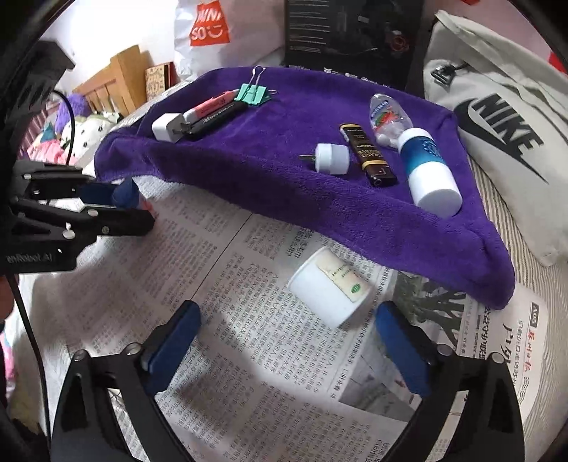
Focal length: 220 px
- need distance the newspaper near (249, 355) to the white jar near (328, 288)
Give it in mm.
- 55 mm
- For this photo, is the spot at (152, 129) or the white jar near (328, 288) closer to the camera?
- the white jar near (328, 288)
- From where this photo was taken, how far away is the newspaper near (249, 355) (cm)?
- 10.1 cm
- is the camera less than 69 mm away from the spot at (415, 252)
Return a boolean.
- false
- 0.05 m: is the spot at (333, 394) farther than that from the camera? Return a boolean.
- true
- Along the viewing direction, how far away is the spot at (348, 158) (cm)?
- 14.3 cm
